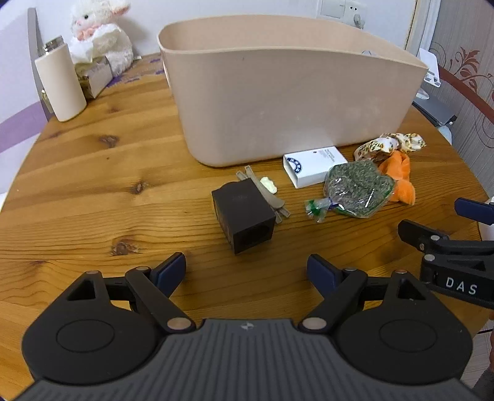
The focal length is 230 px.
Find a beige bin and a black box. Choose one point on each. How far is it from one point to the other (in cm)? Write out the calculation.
Beige bin: at (261, 87), depth ≈ 14.6 cm
Black box: at (246, 217), depth ≈ 15.1 cm
Gap across the image ≈ 9.1 cm
Depth gap = 15.1 - 14.6 = 0.5 cm
Distance = √(gap across the image² + depth gap²) = √(9.1² + 0.5²) = 9.1 cm
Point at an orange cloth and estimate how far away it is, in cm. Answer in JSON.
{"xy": [395, 166], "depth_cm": 19.4}
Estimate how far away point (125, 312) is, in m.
0.06
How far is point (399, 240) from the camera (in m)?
0.17
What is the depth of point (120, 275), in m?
0.15
